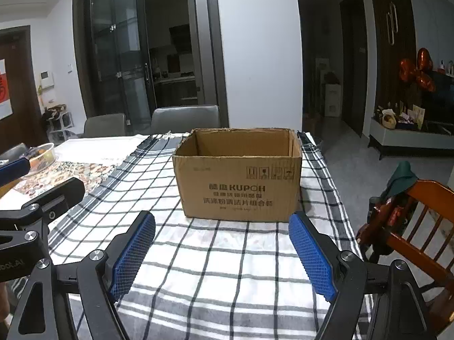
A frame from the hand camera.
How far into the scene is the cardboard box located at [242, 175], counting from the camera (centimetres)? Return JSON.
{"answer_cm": 35.9}

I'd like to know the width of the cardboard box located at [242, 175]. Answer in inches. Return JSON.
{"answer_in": 9.0}

